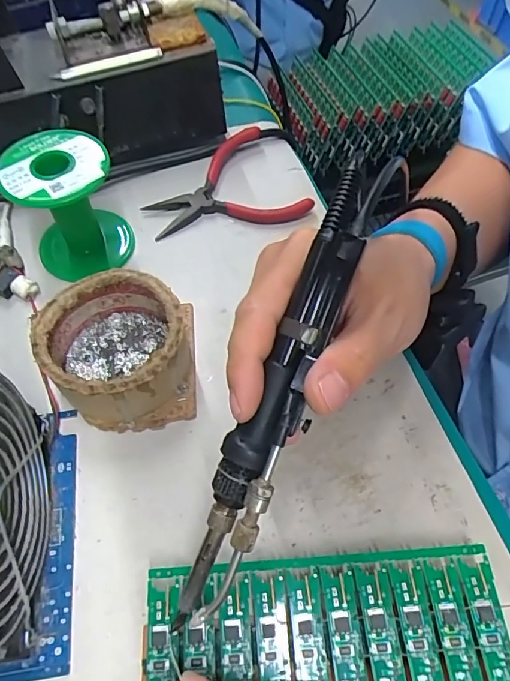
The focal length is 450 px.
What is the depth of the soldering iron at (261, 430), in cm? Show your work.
Edges: (359, 153), (172, 629)
True size across the view ≈ 21.6 cm
Apparent size = √((359 - 172)² + (629 - 153)²) = 511 px
Depth = focal length × true size / apparent size = 450 × 21.6 / 511 = 19.0 cm
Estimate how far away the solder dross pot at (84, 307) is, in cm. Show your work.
Edges: (31, 350), (194, 350)
True size across the view ≈ 9.9 cm
Apparent size = 194 - 31 = 163 px
Depth = focal length × true size / apparent size = 450 × 9.9 / 163 = 27.3 cm
